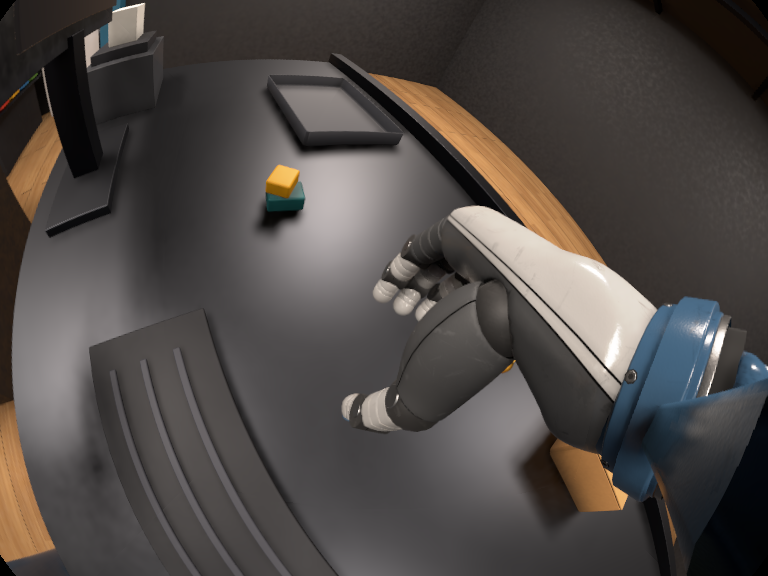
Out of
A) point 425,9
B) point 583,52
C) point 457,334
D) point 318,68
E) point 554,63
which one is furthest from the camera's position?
point 425,9

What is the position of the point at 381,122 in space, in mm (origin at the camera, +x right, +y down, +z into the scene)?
(-7, -453, 681)

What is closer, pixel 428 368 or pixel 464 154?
pixel 428 368

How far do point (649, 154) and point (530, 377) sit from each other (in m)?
4.32

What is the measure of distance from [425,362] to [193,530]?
0.974 ft

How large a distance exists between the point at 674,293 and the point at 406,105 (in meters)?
4.21

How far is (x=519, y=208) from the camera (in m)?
2.76

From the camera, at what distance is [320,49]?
9.697ft

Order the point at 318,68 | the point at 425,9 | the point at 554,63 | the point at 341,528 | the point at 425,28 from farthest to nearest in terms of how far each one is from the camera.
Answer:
the point at 425,28
the point at 425,9
the point at 554,63
the point at 318,68
the point at 341,528

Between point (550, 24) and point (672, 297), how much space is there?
432.8cm

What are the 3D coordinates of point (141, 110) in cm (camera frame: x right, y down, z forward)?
(-62.0, -45.4, 42.4)

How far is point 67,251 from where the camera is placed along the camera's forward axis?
0.23 metres

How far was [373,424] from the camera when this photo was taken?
0.15 meters

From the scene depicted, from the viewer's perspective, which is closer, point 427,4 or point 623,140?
point 623,140

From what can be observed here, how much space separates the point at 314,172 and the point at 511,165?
12.662ft

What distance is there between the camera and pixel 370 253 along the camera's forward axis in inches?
17.16

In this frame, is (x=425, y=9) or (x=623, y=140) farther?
(x=425, y=9)

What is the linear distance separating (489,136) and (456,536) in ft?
15.74

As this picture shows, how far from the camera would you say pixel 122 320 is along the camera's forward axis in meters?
0.24

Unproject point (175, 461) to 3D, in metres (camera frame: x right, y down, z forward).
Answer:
(-0.206, 0.171, 0.187)

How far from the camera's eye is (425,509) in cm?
26.3

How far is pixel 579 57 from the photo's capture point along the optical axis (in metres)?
2.33

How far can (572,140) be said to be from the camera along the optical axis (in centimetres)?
302.1
